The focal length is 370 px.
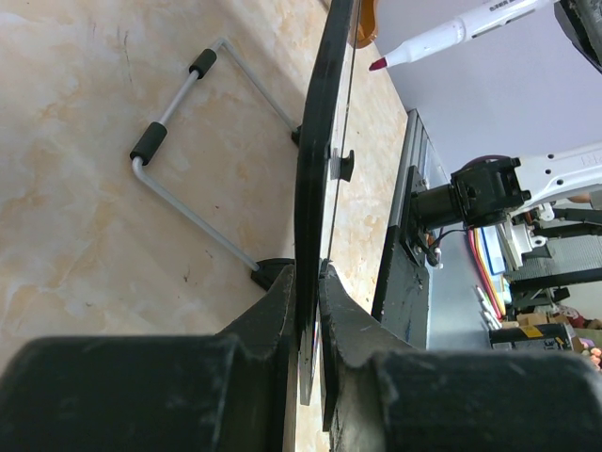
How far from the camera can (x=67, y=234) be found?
0.163 metres

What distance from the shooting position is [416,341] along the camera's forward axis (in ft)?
1.494

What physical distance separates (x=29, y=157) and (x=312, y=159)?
14.6 cm

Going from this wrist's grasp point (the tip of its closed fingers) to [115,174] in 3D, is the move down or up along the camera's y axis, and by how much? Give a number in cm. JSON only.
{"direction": "up", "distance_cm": 4.6}

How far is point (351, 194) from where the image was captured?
422 millimetres

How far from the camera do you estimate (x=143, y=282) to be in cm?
18.7

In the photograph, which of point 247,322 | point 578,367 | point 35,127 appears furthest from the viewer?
point 35,127

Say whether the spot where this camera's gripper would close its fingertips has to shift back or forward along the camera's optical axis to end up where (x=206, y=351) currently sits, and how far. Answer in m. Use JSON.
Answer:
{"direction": "back", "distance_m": 0.113}

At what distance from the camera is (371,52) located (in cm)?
63.1

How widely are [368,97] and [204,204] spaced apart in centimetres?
40.3

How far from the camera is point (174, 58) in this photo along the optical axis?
9.60 inches

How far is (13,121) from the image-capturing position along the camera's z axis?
15.7cm

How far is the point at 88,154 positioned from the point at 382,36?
0.677 meters

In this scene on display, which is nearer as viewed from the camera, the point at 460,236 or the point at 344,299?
the point at 344,299

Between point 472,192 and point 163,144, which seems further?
point 472,192

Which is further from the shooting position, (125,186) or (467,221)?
(467,221)

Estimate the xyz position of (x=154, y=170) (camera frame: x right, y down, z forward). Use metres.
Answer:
(-0.086, -0.032, 0.210)

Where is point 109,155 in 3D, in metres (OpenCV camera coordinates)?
(-0.102, -0.037, 0.189)

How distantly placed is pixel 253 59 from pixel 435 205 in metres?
0.343

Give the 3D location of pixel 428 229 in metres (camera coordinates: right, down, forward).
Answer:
(0.190, 0.004, 0.568)

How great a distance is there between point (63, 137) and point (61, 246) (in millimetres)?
52

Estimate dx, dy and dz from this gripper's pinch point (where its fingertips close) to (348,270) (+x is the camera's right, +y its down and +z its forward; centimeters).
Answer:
(4.2, 2.5, 22.1)

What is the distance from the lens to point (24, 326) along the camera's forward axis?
142 millimetres

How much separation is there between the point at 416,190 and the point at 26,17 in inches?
20.50

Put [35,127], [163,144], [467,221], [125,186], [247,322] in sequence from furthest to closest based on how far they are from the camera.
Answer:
1. [467,221]
2. [163,144]
3. [125,186]
4. [35,127]
5. [247,322]

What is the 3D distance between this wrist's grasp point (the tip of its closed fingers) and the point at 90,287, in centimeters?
10.1

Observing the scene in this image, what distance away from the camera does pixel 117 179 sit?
0.621 feet
